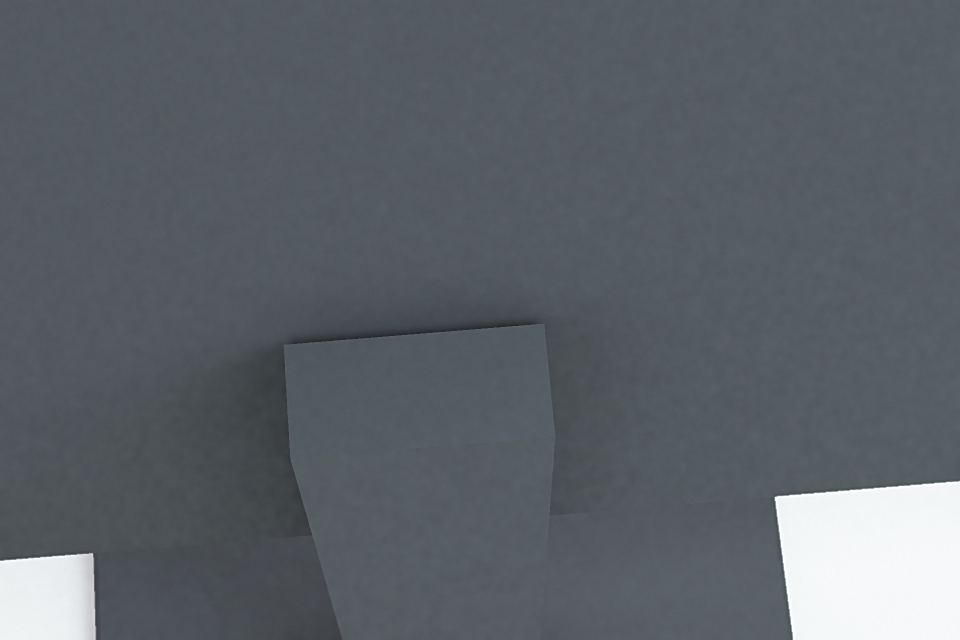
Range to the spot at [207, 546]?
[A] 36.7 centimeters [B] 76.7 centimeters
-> B
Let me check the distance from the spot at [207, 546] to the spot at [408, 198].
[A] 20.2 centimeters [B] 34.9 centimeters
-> B
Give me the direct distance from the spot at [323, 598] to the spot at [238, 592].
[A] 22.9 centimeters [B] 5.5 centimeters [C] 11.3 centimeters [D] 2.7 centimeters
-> D
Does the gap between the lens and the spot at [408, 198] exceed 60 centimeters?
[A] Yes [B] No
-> B
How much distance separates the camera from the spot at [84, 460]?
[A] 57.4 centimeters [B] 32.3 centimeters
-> A
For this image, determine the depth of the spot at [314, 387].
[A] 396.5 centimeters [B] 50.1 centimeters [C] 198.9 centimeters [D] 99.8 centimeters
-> B
